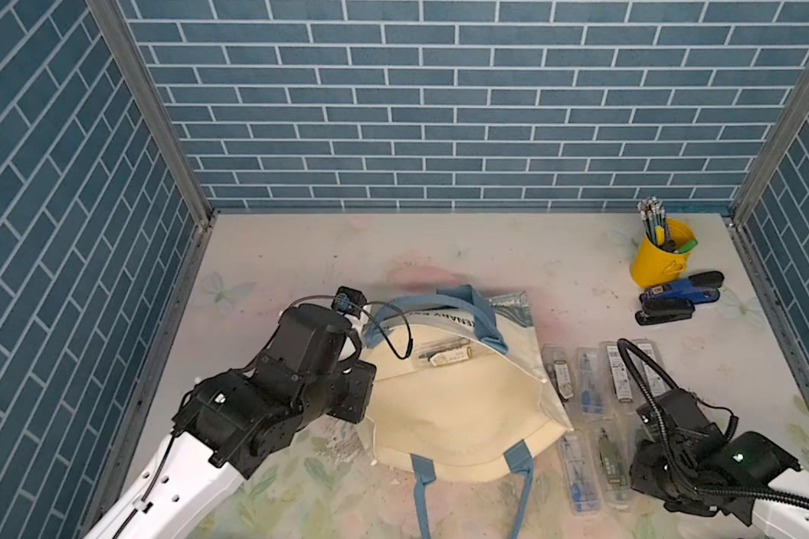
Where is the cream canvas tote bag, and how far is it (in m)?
(465, 392), 0.966 m
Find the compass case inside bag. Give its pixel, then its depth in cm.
(443, 357), 97.0 cm
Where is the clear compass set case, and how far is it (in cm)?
(555, 359), 99.7 cm
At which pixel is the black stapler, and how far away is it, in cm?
(654, 310), 104.8 cm
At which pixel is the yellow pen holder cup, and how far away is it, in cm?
(653, 266), 104.6 cm
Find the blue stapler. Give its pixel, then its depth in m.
(704, 286), 1.072 m
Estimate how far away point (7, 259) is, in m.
0.72
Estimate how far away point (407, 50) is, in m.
0.99
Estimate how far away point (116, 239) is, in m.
0.96
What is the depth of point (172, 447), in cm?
45.5
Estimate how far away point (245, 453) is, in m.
0.48
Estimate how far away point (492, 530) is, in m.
0.82
